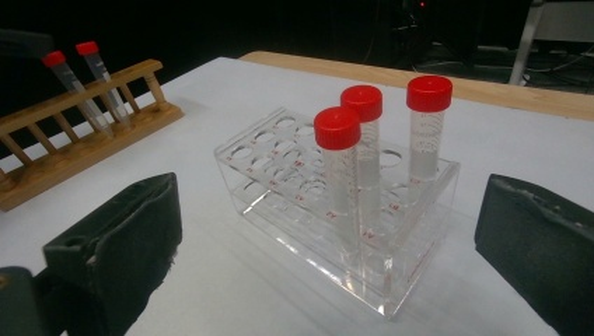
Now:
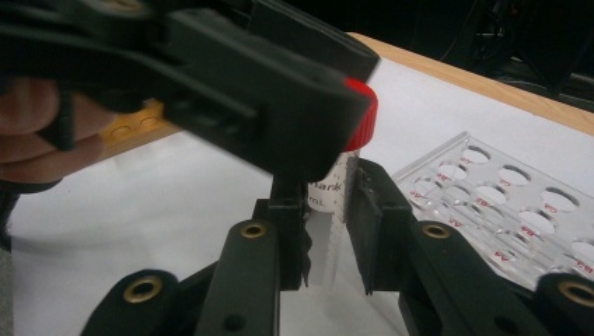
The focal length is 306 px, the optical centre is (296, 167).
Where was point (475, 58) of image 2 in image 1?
[397, 50]
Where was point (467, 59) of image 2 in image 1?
[389, 53]
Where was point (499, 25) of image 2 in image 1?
[411, 18]
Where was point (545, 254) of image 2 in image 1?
[305, 174]
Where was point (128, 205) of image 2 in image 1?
[41, 233]
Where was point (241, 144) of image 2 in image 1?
moved
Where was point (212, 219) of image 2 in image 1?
hidden
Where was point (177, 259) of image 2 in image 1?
hidden
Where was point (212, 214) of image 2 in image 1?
hidden
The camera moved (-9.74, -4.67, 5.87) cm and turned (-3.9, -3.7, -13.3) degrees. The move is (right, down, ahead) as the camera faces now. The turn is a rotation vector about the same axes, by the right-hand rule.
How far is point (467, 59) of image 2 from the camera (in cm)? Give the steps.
In image 1: (389, 53)
Lens distortion: small
Corrected for the turn = (389, 53) rotated by (3.9, 3.7, 13.3) degrees = (441, 54)
Disparity in x = 441 - 467 = -26 px
Pixels from centre = 441 - 296 = 145 px
Depth = (focal length · move right - pixels from centre · move ahead) / disparity = (306 · (-9.74) - 145 · 5.87) / (-26) = (-2980.44 - 851.15) / (-26) = -3831.59 / (-26) = 147.4 cm
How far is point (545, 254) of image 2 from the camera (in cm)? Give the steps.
In image 1: (305, 174)
Lens distortion: small
Corrected for the turn = (305, 174) rotated by (3.9, 3.7, 13.3) degrees = (325, 158)
Disparity in x = 325 - 545 = -220 px
Pixels from centre = 325 - 296 = 29 px
Depth = (focal length · move right - pixels from centre · move ahead) / disparity = (306 · (-9.74) - 29 · 5.87) / (-220) = (-2980.44 - 170.23) / (-220) = -3150.67 / (-220) = 14.3 cm
